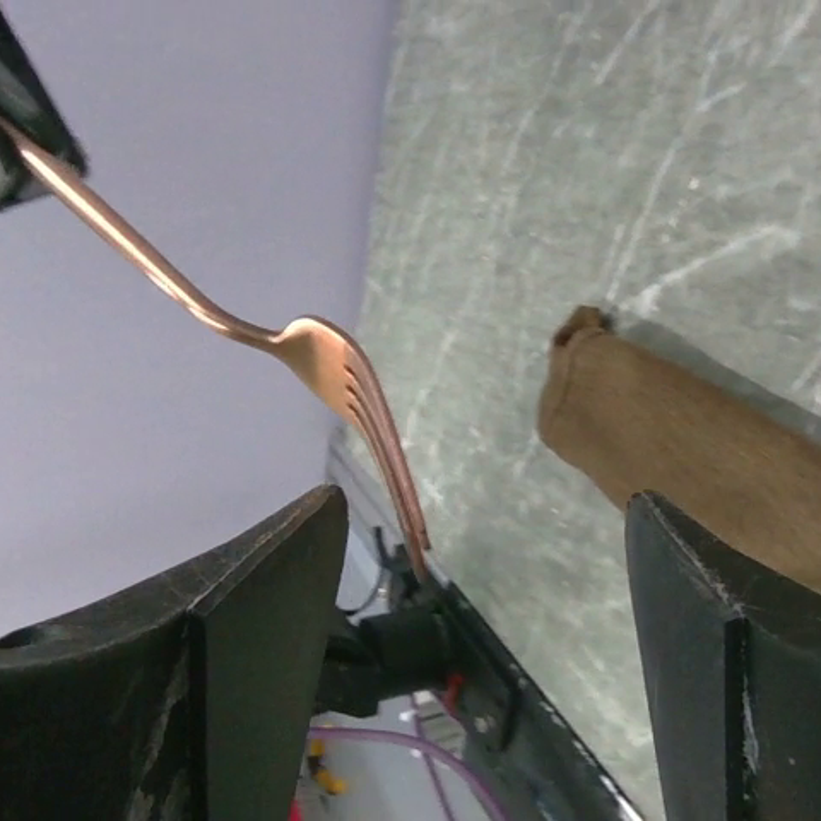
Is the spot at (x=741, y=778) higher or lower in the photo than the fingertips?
Lower
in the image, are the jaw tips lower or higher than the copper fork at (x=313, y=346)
Lower
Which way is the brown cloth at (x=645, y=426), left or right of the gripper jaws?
Right
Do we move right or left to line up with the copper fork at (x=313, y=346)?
Left
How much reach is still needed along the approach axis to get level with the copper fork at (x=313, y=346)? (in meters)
0.03 meters
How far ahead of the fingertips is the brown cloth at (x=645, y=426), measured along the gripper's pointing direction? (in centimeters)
14 centimeters
